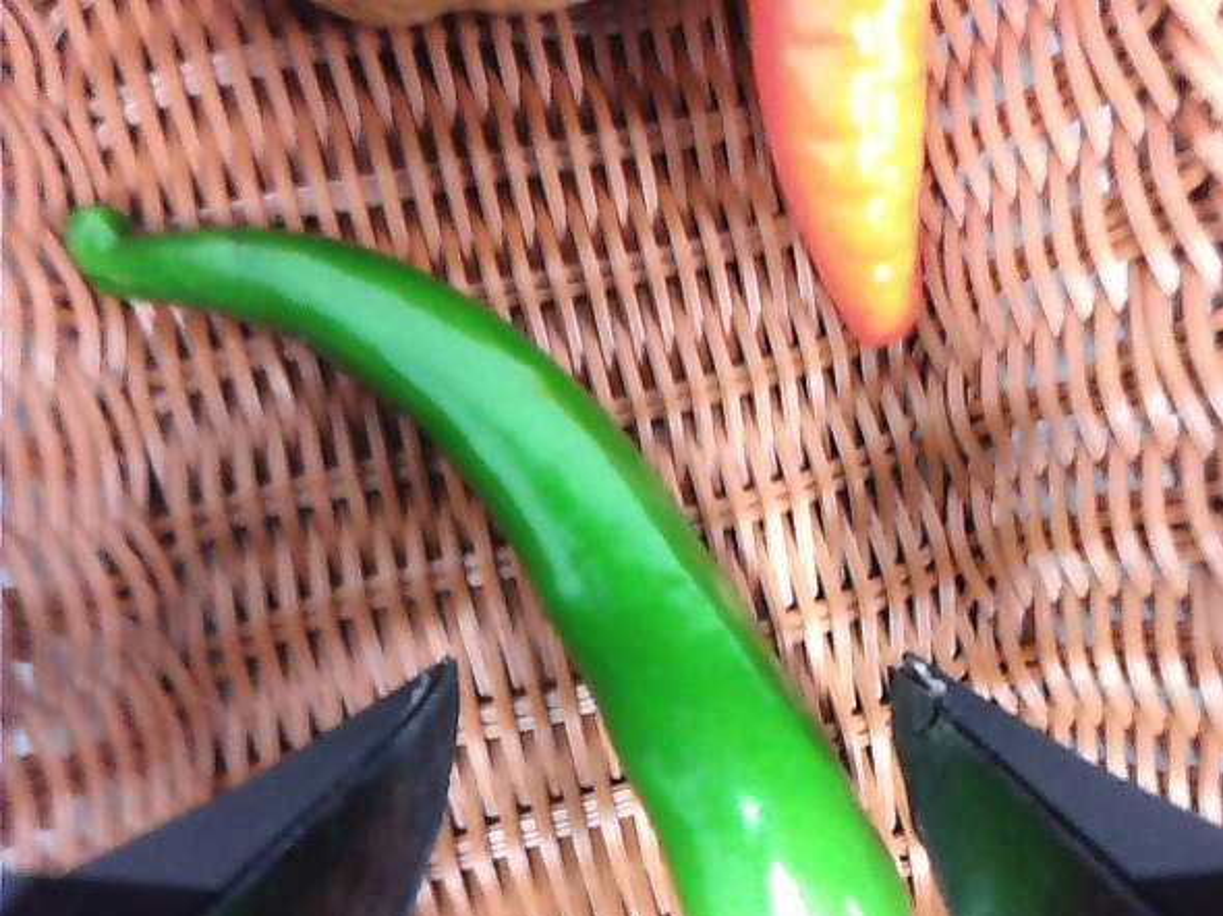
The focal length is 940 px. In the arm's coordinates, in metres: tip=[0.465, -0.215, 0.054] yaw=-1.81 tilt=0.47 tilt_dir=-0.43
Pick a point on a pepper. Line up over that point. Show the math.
Pepper: at (620, 591)
Spot straight below the gripper: (678, 688)
Offset right in the image ≈ -0.007 m
Offset up in the image ≈ 0.014 m
Image right, in the arm's axes = (cos(yaw), sin(yaw)) = (cos(-1.81), sin(-1.81)) = (-0.237, -0.972)
Image up, in the arm's axes = (-sin(yaw), cos(yaw)) = (0.972, -0.237)
Move = offset right · image right + offset up · image up = -0.007 · (-0.237, -0.972) + 0.014 · (0.972, -0.237) = (0.015, 0.003) m
New position = tip + move = (0.465, -0.215) + (0.015, 0.003) = (0.480, -0.212) m
Length of the move = √(0.015² + 0.003²) = 0.015 m
Lined up before moving (within 0.02 m)? 0.015 < 0.02, so yes
